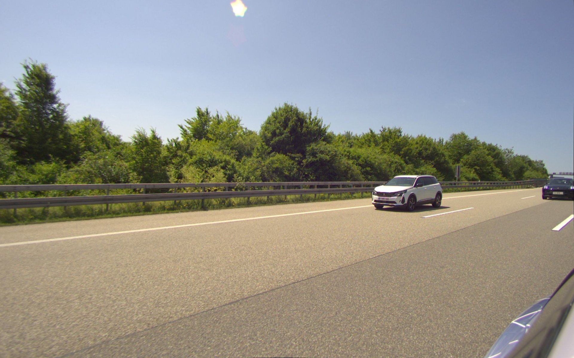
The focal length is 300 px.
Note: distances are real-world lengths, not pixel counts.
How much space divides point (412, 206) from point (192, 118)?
1981 centimetres

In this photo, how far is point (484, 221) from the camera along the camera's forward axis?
9923mm

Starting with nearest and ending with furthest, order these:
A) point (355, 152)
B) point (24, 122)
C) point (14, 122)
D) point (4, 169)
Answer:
point (4, 169)
point (14, 122)
point (24, 122)
point (355, 152)

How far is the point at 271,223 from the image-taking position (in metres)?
9.73

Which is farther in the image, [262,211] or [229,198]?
[229,198]

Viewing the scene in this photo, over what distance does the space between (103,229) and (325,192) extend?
44.4ft

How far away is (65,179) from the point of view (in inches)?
518

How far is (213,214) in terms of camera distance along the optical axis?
12.0 meters

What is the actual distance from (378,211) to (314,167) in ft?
36.7

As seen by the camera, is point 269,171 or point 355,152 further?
point 355,152

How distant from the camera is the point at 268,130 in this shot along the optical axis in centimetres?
2553

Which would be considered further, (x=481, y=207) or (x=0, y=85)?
(x=0, y=85)

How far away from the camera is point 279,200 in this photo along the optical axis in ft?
55.4

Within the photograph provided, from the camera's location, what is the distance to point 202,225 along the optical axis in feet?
30.1

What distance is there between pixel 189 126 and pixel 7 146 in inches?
556

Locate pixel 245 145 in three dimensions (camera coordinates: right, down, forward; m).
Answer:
(-3.23, -2.47, 25.42)

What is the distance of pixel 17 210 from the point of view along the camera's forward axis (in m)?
9.85

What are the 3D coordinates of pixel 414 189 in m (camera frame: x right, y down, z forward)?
(5.95, 0.60, 13.49)

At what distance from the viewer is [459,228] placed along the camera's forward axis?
28.4 ft

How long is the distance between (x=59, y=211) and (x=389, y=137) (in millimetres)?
35381

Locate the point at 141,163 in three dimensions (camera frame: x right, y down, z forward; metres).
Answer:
(-8.10, -0.66, 16.95)

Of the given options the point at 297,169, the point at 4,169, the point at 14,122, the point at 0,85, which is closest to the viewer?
the point at 4,169

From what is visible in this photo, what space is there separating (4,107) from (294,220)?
1615cm
